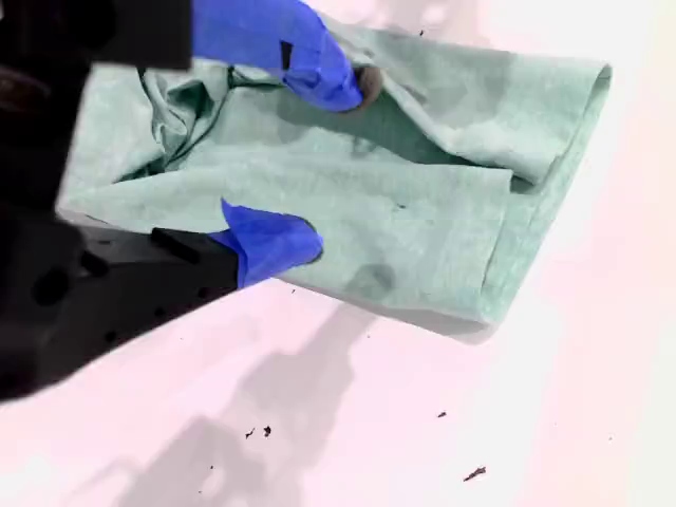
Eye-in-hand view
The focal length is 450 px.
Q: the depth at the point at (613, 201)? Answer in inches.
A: 7
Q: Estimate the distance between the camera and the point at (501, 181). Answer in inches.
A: 7
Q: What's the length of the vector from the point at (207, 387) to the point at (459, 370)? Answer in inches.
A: 4
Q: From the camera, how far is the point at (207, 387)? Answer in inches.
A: 7
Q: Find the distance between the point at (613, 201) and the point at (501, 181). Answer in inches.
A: 2
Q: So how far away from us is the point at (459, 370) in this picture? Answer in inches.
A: 7
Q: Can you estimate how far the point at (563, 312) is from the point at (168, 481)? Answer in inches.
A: 6
